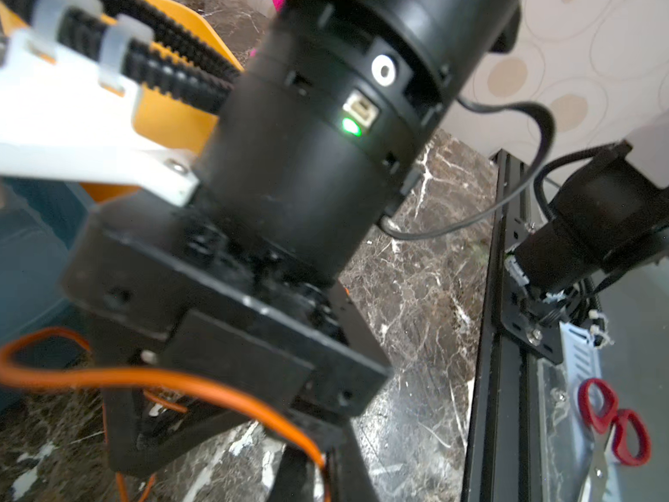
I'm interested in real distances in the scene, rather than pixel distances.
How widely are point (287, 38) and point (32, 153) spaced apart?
0.064 metres

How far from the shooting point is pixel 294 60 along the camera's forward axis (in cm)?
6.8

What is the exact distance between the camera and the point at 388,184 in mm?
78

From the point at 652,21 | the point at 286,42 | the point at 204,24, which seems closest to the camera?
the point at 286,42

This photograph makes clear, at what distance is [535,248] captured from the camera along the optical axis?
0.322m

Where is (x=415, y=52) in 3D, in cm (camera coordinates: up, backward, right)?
(4.2, -6.7, 1.8)

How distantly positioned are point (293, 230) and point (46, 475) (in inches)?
6.94

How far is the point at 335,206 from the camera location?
72 millimetres

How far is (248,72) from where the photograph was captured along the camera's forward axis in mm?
76

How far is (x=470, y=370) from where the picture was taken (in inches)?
10.09

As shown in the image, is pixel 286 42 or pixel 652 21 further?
pixel 652 21

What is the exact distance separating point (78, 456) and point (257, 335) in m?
0.165

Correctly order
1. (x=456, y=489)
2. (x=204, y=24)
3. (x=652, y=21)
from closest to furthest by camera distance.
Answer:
(x=456, y=489) < (x=204, y=24) < (x=652, y=21)

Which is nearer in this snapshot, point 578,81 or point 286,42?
point 286,42

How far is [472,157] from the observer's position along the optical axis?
0.504 m

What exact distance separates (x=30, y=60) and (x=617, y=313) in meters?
0.546

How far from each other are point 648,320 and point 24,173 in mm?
593

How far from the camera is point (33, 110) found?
0.069m

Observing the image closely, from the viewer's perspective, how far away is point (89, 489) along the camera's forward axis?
134 millimetres

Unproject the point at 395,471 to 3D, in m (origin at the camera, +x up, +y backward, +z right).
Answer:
(-0.134, -0.190, 0.039)

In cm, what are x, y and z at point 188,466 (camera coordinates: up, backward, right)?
(-10.9, -15.2, -7.9)

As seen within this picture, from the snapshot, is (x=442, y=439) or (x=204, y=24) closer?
(x=442, y=439)

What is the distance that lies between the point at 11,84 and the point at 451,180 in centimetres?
44.8
